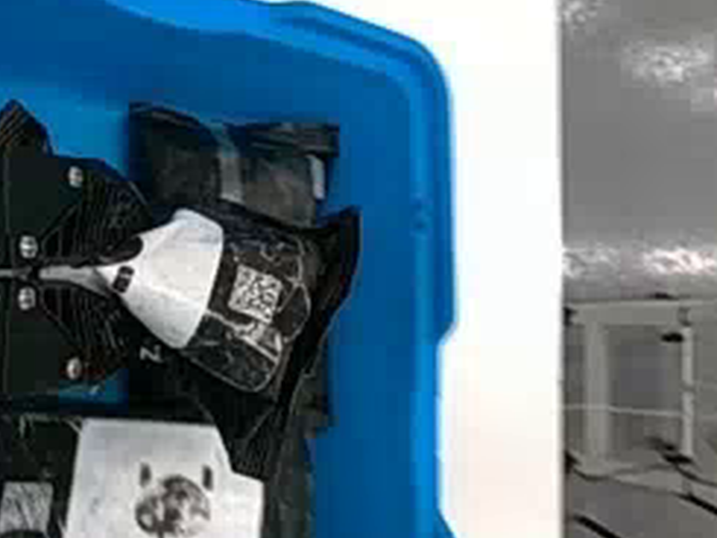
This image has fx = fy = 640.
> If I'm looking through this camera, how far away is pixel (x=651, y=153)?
6.8 ft.
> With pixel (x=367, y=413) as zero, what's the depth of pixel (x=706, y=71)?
6.7 ft.
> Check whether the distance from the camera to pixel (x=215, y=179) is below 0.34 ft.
No.
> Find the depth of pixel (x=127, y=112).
0.8 ft.
